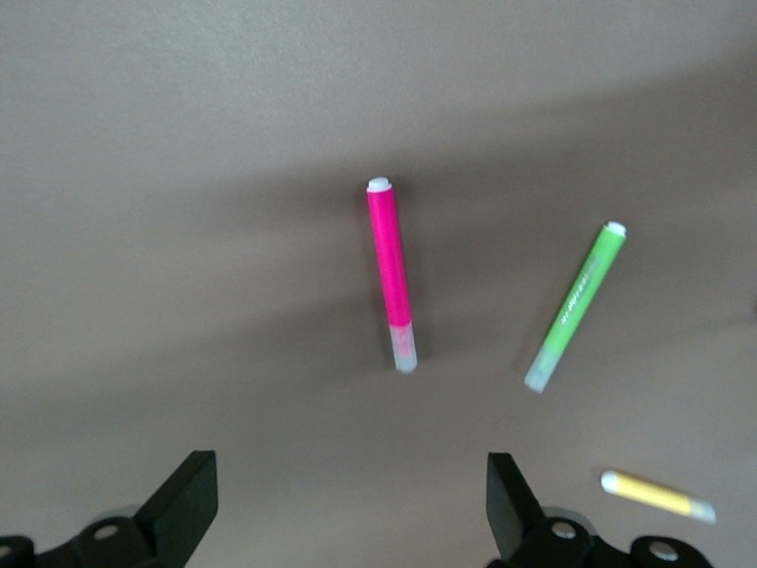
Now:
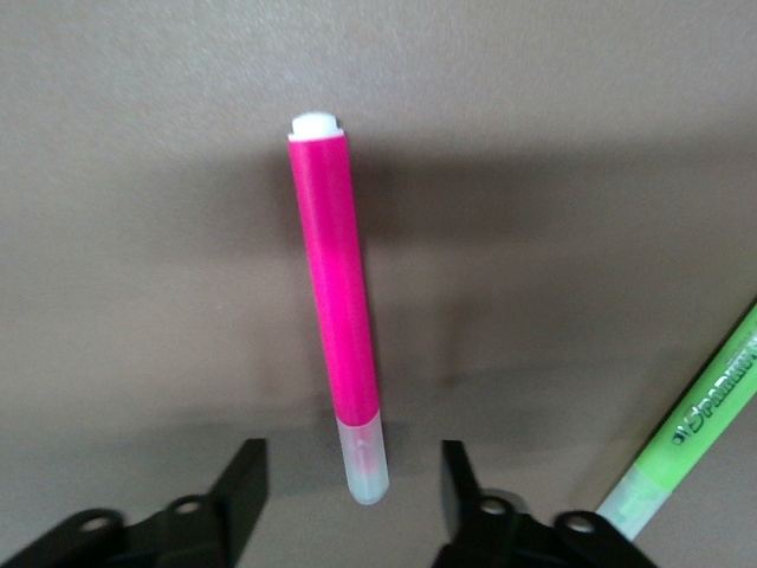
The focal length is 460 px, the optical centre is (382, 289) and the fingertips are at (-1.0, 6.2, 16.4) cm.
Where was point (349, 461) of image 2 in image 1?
[396, 347]
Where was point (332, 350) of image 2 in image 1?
[388, 286]
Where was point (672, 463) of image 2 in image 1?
[562, 335]
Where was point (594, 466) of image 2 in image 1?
[524, 343]
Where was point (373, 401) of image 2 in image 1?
[407, 312]
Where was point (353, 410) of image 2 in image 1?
[398, 317]
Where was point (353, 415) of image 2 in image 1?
[398, 321]
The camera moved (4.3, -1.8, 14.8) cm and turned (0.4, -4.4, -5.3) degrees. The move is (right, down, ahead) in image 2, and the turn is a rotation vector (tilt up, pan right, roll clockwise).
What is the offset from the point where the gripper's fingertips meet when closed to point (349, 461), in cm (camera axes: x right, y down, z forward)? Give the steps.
Same point in image 1: (396, 347)
Lens distortion: small
Corrected for the turn = (396, 347) rotated by (-0.4, 4.4, 5.3) degrees = (426, 353)
Parallax in y = 353 - 461 = -108 px
Pixels from centre = 353 - 289 = 64 px
Depth = (focal length × move down - pixels from centre × move ahead) / parallax = (460 × (-1.8) - 64 × 14.8) / (-108) = (-828 - 947.2) / (-108) = -1775.2 / (-108) = 16.4 cm
Right of the camera = (x - centre x) × depth / focal length = (349 - 382) × 16.4 / 460 = -1.2 cm
Down from the camera = (y - centre y) × depth / focal length = (461 - 289) × 16.4 / 460 = 6.1 cm
Offset = (right, down, depth) - fingertips = (-1.2, 6.1, 16.4) - (-1.0, 6.2, 16.4) = (-0.2, -0.1, 0.0) cm
Between the fingers? yes
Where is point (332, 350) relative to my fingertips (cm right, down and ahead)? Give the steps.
Same point in image 1: (388, 286)
Lens distortion: small
Corrected for the turn = (388, 286) rotated by (-0.4, 4.4, 5.3) degrees = (423, 291)
Parallax in x = 423 - 332 = 91 px
Pixels from centre = 423 - 382 = 41 px
Depth = (focal length × move right - pixels from centre × move ahead) / parallax = (460 × 4.3 - 41 × 14.8) / 91 = (1978 - 606.8) / 91 = 1371.2 / 91 = 15.1 cm
Right of the camera = (x - centre x) × depth / focal length = (332 - 382) × 15.1 / 460 = -1.6 cm
Down from the camera = (y - centre y) × depth / focal length = (350 - 289) × 15.1 / 460 = 2.0 cm
Offset = (right, down, depth) - fingertips = (-1.6, 2.0, 15.1) - (-1.0, 6.2, 16.4) = (-0.6, -4.2, -1.3) cm
Between the fingers? no
